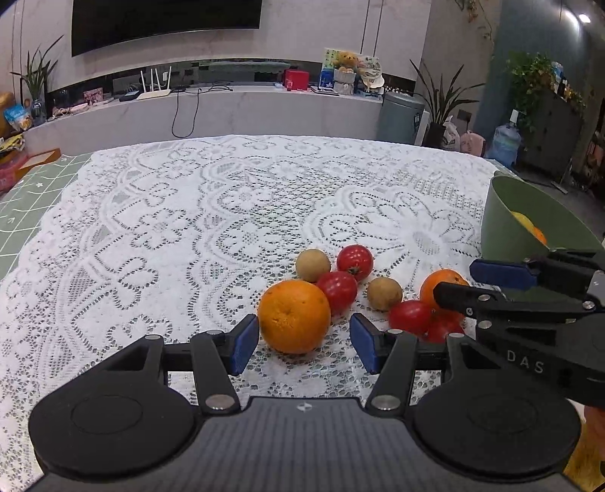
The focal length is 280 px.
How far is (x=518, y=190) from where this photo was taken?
0.28 m

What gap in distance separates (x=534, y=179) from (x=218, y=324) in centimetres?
315.3

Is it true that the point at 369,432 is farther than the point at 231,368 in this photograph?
No

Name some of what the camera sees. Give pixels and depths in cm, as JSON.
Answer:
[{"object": "orange", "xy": [294, 316], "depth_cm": 15.9}]

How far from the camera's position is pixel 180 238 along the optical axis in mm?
248

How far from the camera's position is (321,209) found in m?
0.31

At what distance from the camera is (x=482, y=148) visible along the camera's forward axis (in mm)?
1843

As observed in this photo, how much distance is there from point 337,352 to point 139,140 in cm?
171.9

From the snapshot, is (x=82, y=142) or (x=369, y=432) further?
(x=82, y=142)

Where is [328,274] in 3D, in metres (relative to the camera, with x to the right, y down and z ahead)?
(0.018, 0.016, 0.201)

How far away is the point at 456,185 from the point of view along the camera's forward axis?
423mm

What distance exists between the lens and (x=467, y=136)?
187.4cm

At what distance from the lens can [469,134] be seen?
186.1 cm

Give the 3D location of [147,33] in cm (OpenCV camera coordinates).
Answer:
(-92.3, -129.5, 108.8)

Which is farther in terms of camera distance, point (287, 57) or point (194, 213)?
point (287, 57)

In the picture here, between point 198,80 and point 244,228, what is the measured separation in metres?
1.73

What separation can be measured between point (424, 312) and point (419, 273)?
74 mm

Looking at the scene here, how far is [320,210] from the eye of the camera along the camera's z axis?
1.003 ft
